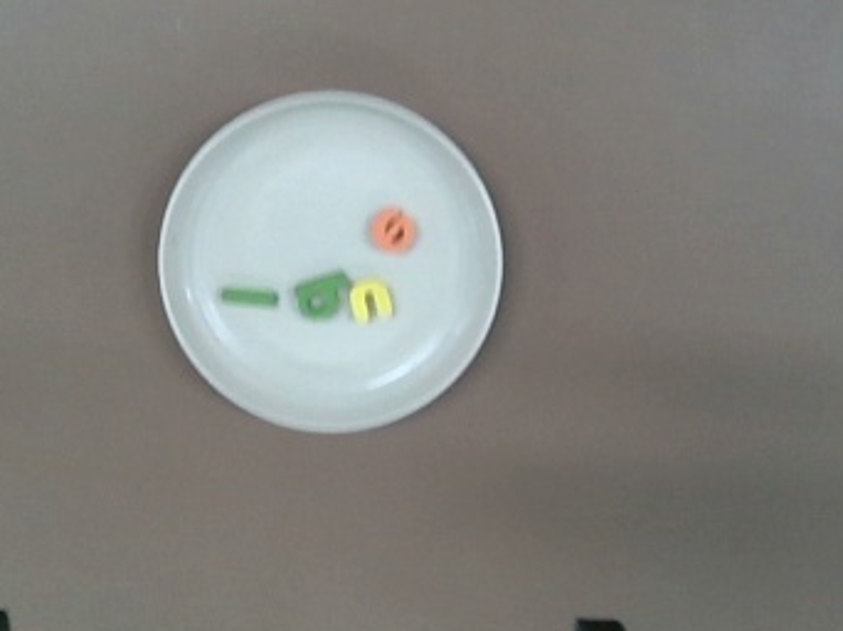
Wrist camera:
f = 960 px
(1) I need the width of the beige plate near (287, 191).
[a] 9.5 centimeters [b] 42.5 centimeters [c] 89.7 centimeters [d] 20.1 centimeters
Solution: d
